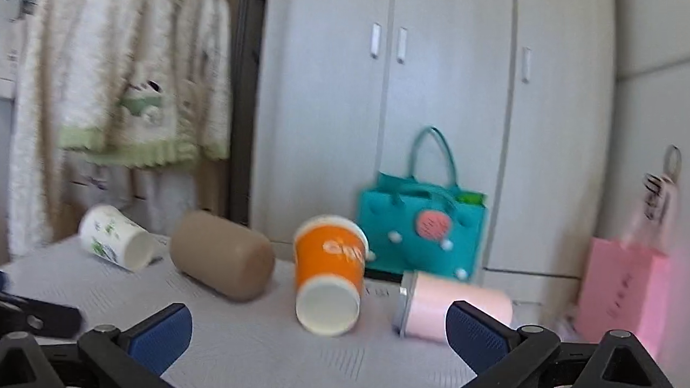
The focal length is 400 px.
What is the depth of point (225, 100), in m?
1.053
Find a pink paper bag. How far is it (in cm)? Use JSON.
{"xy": [626, 281], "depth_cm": 69.7}
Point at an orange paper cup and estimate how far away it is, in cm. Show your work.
Position in the image: (333, 247)
Edge pixels: (295, 276), (363, 276)
Apparent size = 363 - 295 = 68 px
True size ≈ 6.5 cm
Depth = focal length * true size / apparent size = 400 * 6.5 / 68 = 38.2 cm
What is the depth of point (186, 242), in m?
0.418
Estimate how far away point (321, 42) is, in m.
1.024
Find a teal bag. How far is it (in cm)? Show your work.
Position in the image: (425, 227)
Edge pixels: (361, 195), (486, 208)
Apparent size = sqrt((486 - 361)^2 + (208 - 195)^2) = 126 px
True size ≈ 29.0 cm
Depth = focal length * true size / apparent size = 400 * 29.0 / 126 = 92.1 cm
